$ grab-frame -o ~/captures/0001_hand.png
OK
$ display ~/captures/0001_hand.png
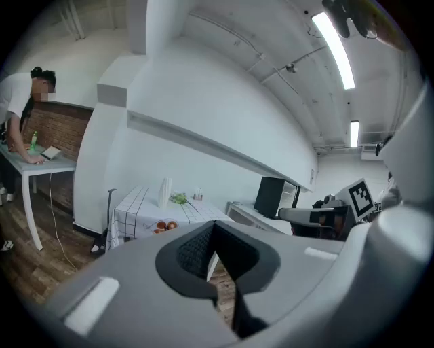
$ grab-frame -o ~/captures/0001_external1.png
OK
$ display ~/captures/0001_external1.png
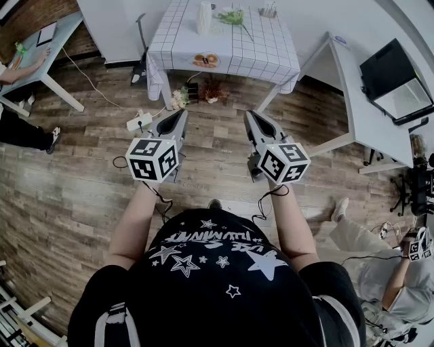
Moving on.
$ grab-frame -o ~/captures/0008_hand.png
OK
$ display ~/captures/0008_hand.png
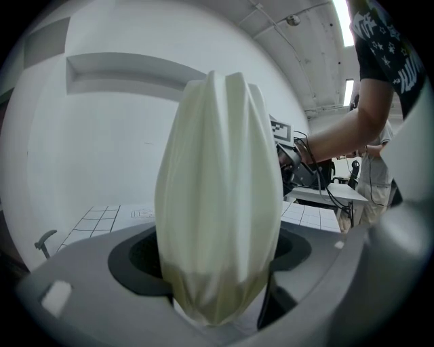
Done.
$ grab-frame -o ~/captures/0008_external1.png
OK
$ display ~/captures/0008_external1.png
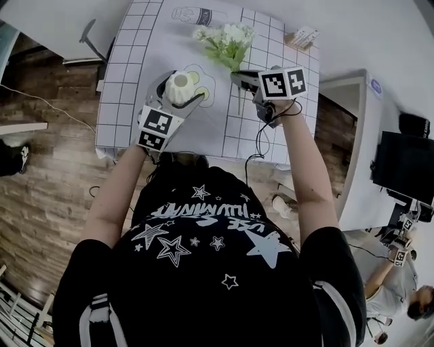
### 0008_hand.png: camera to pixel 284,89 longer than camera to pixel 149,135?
yes

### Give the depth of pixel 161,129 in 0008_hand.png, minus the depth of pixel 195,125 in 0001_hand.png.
-0.59 metres

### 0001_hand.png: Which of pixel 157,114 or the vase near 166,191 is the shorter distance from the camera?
the vase near 166,191

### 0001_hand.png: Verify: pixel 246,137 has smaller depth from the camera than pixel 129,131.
no

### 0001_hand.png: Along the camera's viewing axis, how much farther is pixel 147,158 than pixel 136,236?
0.61 metres

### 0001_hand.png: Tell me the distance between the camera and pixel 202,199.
1.17 metres

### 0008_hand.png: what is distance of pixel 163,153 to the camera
0.53 metres

